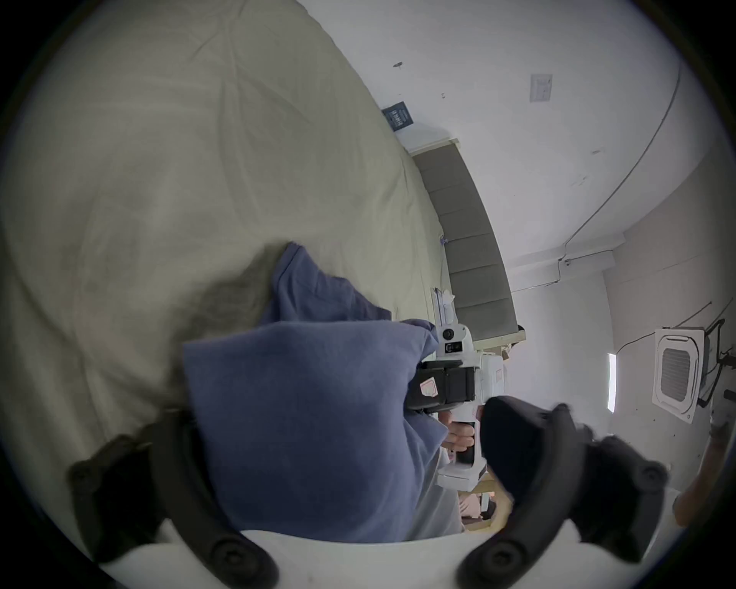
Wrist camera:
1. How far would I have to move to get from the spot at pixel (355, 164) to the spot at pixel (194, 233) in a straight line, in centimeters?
24.9
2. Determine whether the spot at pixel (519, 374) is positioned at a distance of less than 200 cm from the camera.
No.
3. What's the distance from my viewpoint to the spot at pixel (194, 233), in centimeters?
7.1
